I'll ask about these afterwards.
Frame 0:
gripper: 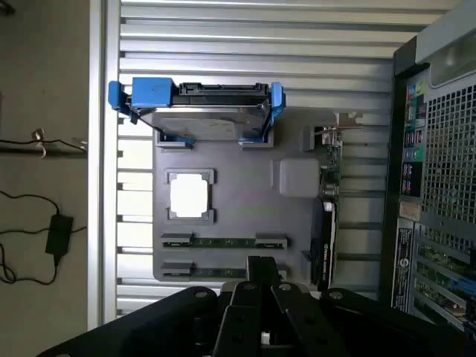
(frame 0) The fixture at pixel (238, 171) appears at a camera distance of 348 mm.
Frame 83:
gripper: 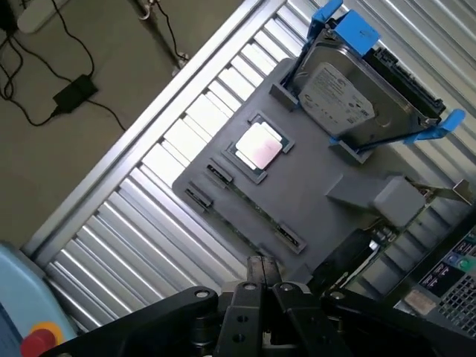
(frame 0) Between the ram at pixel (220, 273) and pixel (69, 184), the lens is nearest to the ram at pixel (220, 273).
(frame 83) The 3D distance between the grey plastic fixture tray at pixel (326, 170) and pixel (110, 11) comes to 1225 mm.
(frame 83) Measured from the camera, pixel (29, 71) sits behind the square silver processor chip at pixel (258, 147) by 851 mm.
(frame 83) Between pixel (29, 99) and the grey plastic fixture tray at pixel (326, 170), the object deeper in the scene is pixel (29, 99).
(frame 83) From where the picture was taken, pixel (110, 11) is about 1164 mm away.
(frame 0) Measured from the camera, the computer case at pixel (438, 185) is 273 mm away.
